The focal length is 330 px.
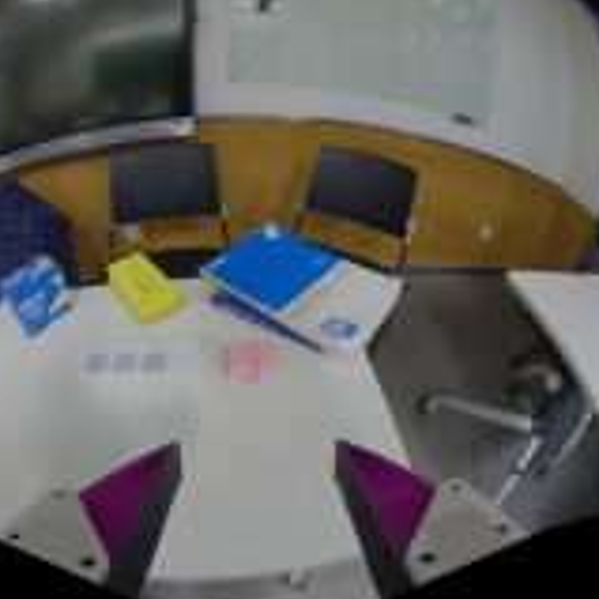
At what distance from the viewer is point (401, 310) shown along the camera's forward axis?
187.3cm

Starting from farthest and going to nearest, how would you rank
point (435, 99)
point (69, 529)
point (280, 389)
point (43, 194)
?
point (435, 99)
point (43, 194)
point (280, 389)
point (69, 529)

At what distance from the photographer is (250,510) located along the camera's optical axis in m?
0.306

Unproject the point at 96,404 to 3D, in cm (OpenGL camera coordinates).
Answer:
(-27.5, -14.2, -37.1)

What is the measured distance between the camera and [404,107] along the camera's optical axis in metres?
1.405

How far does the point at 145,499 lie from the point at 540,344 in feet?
8.254

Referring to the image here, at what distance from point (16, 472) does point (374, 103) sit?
178.9 cm

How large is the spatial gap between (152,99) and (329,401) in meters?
1.273

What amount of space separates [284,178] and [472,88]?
4.096 feet

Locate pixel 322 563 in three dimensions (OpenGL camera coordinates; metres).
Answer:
(0.034, -0.279, -0.267)

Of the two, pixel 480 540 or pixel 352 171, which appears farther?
pixel 352 171

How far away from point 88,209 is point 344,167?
48.25 inches

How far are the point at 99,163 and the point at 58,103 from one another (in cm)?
39.9

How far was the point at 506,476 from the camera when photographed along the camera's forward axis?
1092mm

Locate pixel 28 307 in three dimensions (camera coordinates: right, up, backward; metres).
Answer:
(-0.443, -0.003, -0.407)

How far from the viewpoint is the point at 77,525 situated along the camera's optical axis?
6.5cm

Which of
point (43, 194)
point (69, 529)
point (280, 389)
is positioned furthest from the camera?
point (43, 194)

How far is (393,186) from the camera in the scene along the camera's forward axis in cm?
122.6

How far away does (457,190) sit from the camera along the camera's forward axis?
1.805 metres

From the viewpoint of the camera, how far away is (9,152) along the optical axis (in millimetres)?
908

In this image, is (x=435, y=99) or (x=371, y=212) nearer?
(x=371, y=212)

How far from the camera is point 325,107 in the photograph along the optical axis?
4.440 ft

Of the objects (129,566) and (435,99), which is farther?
(435,99)
